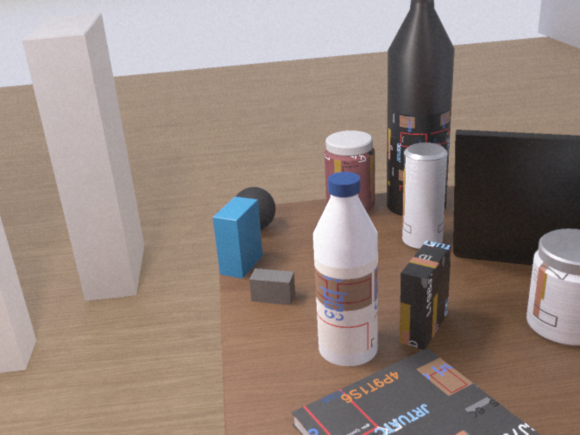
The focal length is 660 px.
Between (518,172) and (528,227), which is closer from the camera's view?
(518,172)

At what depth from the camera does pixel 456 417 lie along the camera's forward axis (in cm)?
58.7

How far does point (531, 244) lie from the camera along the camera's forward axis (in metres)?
0.80

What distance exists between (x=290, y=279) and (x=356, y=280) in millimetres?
155

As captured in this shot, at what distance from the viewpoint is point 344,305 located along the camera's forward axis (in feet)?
2.12

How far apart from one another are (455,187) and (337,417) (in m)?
0.31

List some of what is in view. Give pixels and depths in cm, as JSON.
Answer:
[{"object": "jar", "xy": [572, 286], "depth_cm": 65.1}, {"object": "bottle", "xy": [417, 92], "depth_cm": 87.5}]

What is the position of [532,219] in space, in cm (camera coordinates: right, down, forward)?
(28.1, 0.3, 77.0)

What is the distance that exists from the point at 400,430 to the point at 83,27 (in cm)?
179.2

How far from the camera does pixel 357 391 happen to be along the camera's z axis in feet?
2.04

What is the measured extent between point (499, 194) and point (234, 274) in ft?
1.10

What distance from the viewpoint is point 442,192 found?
843 mm

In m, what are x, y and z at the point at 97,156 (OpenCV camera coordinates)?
(-0.613, -0.194, 2.098)

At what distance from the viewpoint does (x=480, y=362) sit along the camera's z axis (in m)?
0.67

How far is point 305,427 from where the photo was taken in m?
0.59

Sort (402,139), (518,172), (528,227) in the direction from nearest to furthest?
1. (518,172)
2. (528,227)
3. (402,139)

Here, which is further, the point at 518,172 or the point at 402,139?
the point at 402,139

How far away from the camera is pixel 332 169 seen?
0.95 m
